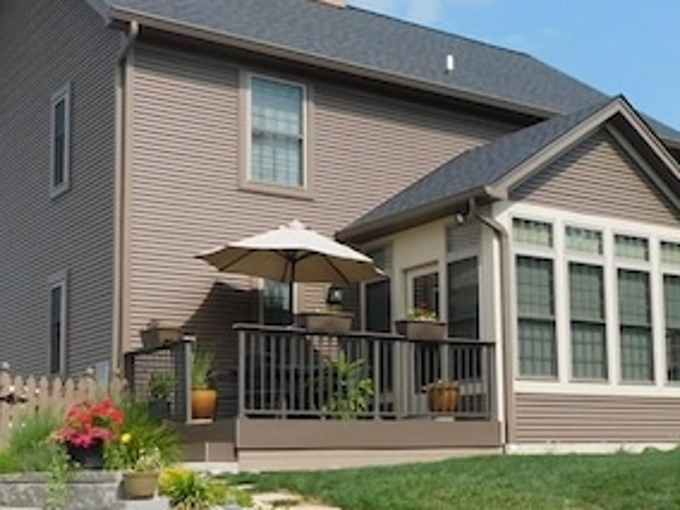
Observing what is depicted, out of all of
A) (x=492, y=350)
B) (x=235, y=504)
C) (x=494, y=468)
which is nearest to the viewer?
(x=235, y=504)

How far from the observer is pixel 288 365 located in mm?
13150

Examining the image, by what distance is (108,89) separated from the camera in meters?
15.0

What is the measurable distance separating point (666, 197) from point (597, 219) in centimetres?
150

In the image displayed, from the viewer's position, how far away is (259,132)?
50.1ft

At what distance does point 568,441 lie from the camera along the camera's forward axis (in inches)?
534

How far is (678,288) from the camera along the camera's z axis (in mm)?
14985

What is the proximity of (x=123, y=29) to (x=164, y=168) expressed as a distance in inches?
71.9

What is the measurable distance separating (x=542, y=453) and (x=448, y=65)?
7.43m

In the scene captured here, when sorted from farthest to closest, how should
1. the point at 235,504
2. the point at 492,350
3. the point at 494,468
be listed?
1. the point at 492,350
2. the point at 494,468
3. the point at 235,504

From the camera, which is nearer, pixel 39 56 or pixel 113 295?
pixel 113 295

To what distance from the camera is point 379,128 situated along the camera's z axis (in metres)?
16.2

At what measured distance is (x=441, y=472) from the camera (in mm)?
10292

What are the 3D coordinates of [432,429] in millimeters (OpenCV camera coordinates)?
(1105, 2101, 12586)

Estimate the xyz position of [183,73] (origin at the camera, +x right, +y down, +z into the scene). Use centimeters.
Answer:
(-205, -241, 1484)

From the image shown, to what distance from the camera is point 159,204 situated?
14357mm

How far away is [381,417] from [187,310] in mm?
3236

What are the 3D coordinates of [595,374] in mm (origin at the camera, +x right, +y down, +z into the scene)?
(3457, 1617, 14009)

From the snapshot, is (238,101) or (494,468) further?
(238,101)

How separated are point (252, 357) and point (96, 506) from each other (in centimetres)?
525

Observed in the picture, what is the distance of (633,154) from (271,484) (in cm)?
774

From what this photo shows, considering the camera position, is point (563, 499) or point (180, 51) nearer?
point (563, 499)

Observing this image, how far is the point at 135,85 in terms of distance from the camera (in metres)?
14.5
